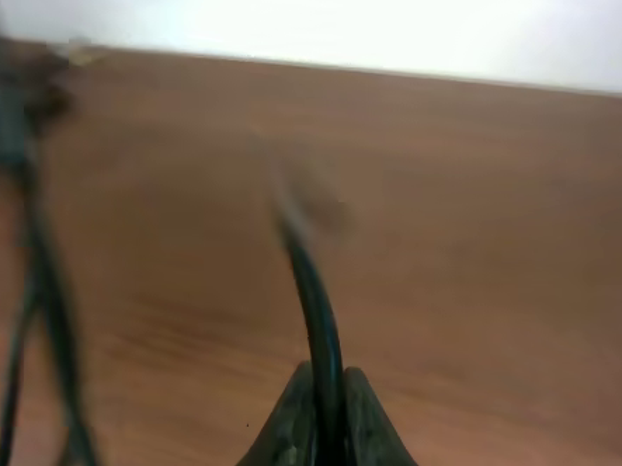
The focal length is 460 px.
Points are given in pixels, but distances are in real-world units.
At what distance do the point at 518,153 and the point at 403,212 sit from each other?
152 millimetres

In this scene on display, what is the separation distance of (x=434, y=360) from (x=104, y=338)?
279 millimetres

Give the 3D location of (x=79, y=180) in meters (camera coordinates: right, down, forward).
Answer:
(-0.259, -0.059, 0.523)

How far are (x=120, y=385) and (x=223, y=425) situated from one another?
95 millimetres

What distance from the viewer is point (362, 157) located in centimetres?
50.1

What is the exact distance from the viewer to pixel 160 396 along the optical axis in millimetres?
366

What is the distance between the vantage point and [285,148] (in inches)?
20.55

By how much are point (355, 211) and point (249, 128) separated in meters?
0.182

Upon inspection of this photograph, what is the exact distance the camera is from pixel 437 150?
498mm

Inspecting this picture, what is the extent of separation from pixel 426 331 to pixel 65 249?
0.357m

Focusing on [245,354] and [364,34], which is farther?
[364,34]

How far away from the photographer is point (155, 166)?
1.720 ft

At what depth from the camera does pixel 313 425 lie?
6.9cm

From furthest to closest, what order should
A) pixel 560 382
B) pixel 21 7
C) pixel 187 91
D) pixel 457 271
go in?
1. pixel 21 7
2. pixel 187 91
3. pixel 457 271
4. pixel 560 382

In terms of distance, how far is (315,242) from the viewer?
440 mm

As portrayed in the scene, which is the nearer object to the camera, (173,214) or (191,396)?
(191,396)

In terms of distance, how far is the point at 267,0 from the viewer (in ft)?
1.825

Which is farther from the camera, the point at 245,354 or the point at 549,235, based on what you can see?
the point at 549,235

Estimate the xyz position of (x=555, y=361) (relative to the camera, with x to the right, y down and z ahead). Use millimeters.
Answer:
(192, 101, 348)

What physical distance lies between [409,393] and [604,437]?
140 mm

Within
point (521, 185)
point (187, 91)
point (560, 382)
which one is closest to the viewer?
point (560, 382)

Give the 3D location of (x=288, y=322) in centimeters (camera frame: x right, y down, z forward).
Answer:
(-1.9, 7.6, 39.3)

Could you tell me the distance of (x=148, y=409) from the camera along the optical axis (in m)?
0.361
